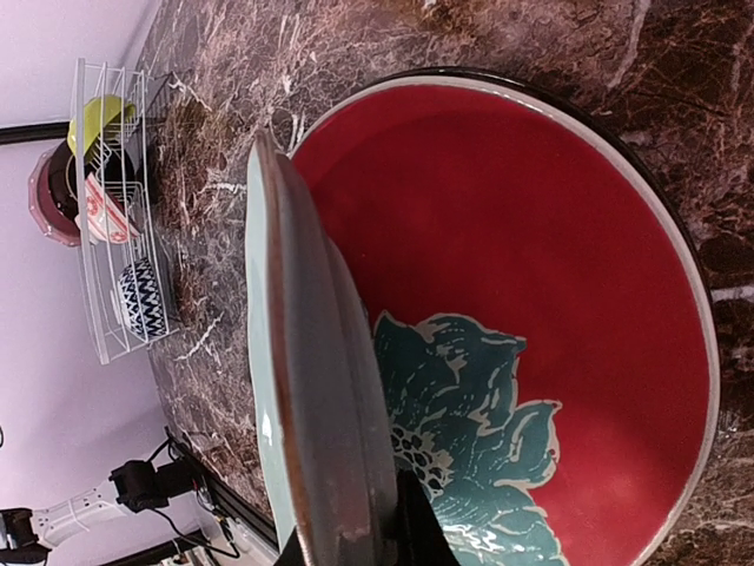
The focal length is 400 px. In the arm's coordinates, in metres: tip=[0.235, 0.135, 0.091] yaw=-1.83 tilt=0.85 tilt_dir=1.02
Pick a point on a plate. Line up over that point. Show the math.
Plate: pixel (530, 283)
Going straight down, the gripper lands at: (494, 404)
Gap right in the picture ~ 0.010 m
Gap up in the picture ~ 0.046 m
Picture right, in the arm's axes = (cos(yaw), sin(yaw)) = (cos(-1.83), sin(-1.83)) = (-0.256, -0.967)
Picture up, in the arm's axes = (-sin(yaw), cos(yaw)) = (0.967, -0.256)
Move = gap right * picture right + gap up * picture up = 0.010 * (-0.256, -0.967) + 0.046 * (0.967, -0.256) = (0.042, -0.021) m
Target = tip + move = (0.235, 0.135) + (0.042, -0.021) = (0.277, 0.114) m
Length of the move = sqrt(0.042**2 + (-0.021)**2) = 0.047 m
Lined up to begin with (within 0.02 m)? 0.047 >= 0.02, so no
